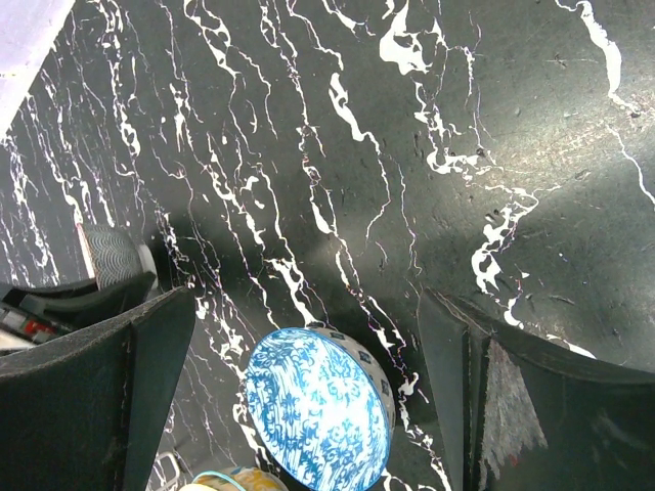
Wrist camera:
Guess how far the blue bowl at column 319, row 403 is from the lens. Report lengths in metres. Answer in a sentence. In this image, the depth of the blue bowl at column 319, row 403 is roughly 0.320m.
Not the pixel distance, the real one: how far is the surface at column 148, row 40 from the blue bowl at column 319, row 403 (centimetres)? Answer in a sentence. The actual distance between the surface at column 148, row 40 and the blue bowl at column 319, row 403 is close to 37.7cm.
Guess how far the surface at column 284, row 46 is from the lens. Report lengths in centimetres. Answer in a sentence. The surface at column 284, row 46 has a depth from the camera of 30.4cm.
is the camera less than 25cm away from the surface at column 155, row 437 Yes.
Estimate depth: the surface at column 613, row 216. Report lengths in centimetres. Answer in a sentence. The camera sees the surface at column 613, row 216 at a depth of 20.6cm.
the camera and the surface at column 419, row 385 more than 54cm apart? No.
